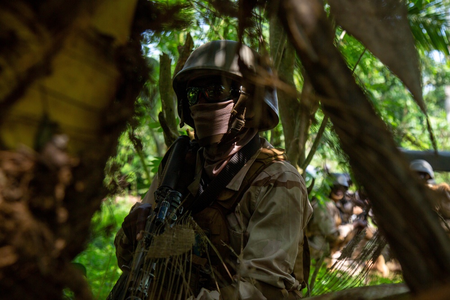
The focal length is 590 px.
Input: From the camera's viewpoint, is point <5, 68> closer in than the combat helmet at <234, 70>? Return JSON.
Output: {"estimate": true}
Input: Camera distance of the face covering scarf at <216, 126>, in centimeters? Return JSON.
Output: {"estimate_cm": 162.1}
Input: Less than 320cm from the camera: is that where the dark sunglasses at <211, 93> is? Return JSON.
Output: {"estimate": true}
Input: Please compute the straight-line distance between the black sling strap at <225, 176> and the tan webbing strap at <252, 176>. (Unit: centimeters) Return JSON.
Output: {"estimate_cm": 7.1}
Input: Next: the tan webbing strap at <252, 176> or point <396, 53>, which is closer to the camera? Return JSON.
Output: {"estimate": "point <396, 53>"}
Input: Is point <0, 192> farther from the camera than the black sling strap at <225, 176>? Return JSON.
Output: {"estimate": false}
